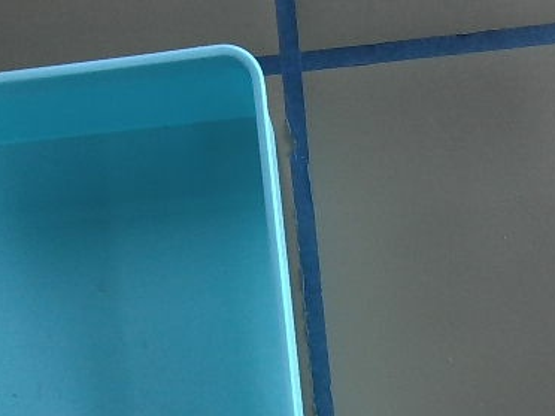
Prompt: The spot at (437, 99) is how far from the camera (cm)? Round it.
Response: 35 cm

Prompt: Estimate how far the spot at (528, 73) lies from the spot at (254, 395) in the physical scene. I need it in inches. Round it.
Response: 9 in

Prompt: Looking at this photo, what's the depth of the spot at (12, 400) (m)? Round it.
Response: 0.37 m

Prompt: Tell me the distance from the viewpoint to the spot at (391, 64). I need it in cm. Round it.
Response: 35 cm

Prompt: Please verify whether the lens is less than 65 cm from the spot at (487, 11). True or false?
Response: True

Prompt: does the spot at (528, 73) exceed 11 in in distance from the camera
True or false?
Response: True

